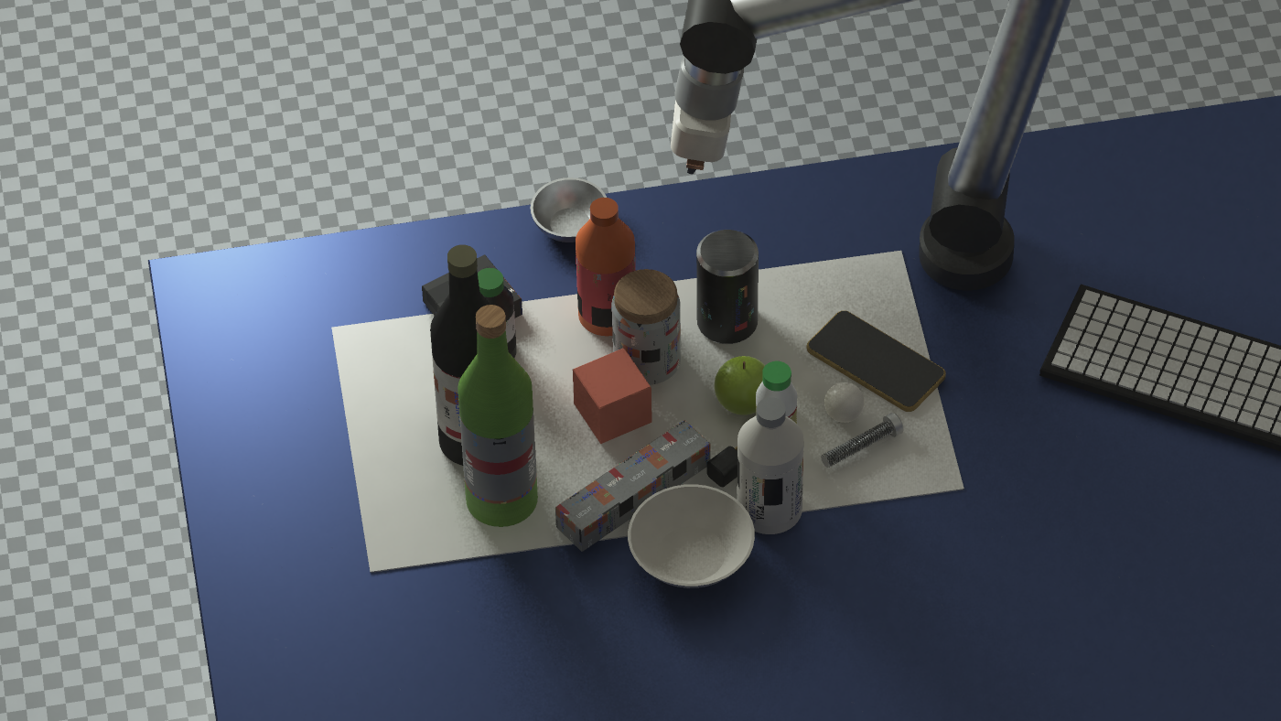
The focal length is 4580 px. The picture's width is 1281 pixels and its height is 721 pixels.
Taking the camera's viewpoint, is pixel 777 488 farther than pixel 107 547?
No

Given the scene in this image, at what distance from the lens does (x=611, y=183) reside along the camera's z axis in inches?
237.10

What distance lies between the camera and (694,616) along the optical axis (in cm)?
472.8

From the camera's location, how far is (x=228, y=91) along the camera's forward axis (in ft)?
20.130

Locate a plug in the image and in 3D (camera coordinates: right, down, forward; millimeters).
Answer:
(723, 467), at (87, 112, 4813)

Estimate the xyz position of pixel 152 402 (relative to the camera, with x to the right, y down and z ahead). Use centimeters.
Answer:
(-61.9, 5.3, 580.2)

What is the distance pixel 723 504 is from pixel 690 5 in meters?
0.524

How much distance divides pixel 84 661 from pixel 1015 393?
129.6 centimetres

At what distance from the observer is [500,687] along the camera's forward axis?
15.336ft

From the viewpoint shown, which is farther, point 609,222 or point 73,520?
point 73,520

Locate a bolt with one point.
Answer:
(864, 440)

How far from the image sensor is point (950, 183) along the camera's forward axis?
4.920 metres

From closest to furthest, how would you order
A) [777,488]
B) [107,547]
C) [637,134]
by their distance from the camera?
[777,488]
[107,547]
[637,134]

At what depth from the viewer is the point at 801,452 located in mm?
4719

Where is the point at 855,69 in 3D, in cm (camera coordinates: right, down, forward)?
(28.9, -39.1, 614.5)

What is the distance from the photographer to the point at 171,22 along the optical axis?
20.395 feet

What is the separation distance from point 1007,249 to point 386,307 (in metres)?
0.680

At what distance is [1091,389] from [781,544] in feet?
1.278

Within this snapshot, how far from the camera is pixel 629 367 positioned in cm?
485.5
